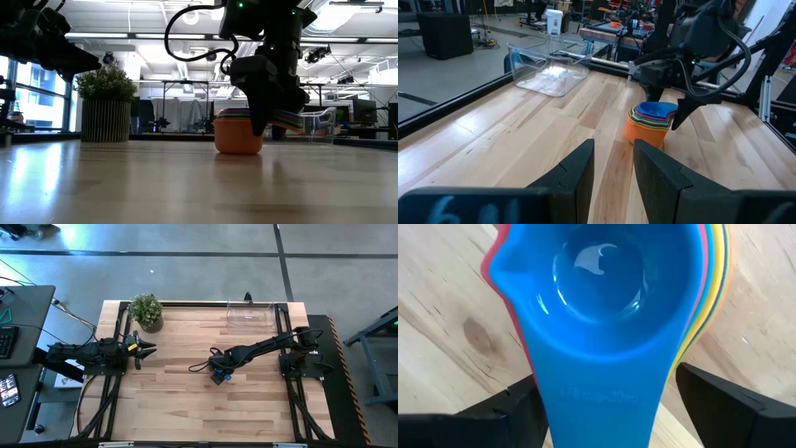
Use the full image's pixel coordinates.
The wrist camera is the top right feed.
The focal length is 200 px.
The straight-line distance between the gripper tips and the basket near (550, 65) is 42 centimeters.
